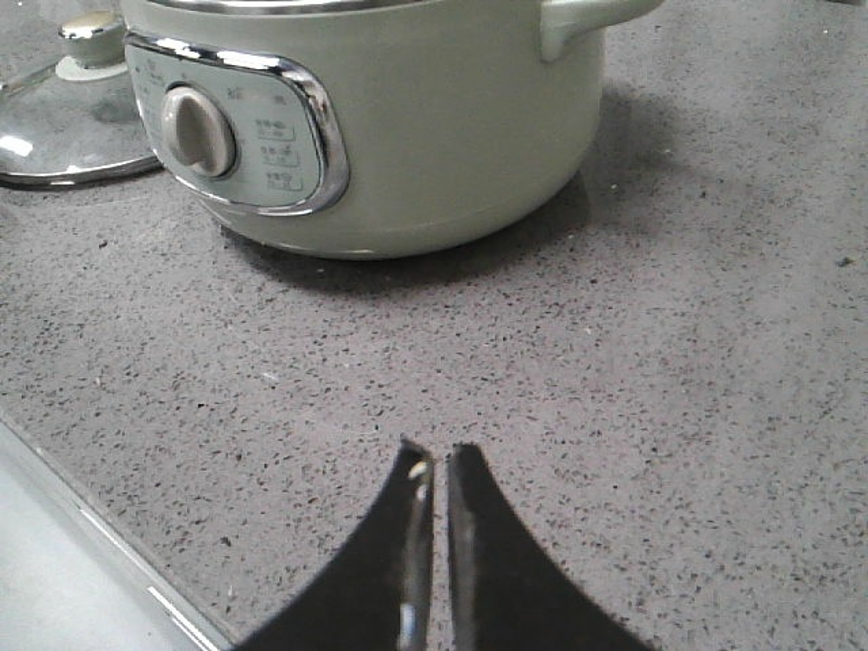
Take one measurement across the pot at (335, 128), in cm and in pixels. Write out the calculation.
Actual size: about 21.5 cm
Opposite edges: (145, 128), (594, 128)
Size in the image = 594 - 145 = 449 px
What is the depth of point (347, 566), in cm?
7.6
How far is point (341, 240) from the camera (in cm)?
30.5
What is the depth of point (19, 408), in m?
0.287
